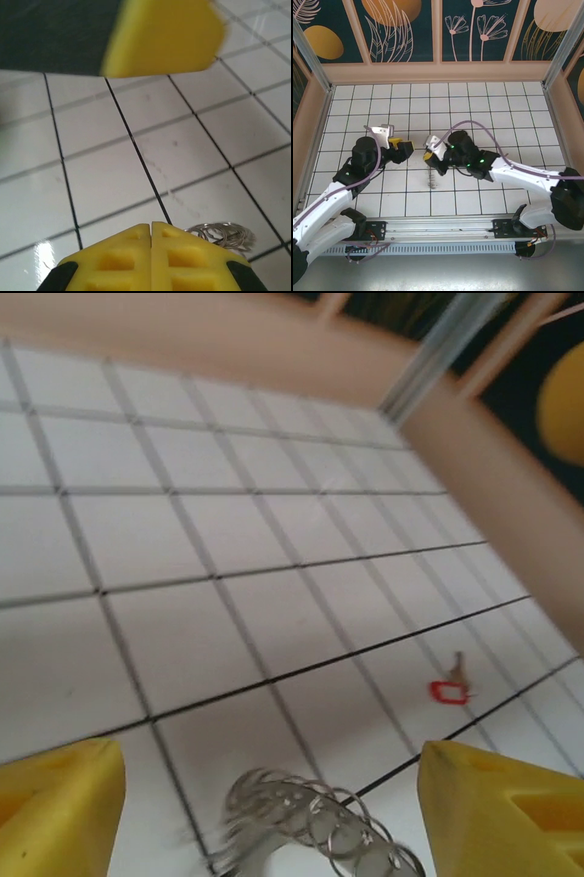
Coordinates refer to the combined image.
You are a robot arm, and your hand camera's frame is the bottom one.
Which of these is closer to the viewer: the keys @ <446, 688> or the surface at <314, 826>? the surface at <314, 826>
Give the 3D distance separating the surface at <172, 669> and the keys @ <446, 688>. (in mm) 274 mm
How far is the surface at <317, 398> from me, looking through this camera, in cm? I'd say 75.2 cm.
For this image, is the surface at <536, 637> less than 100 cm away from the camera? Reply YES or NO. YES
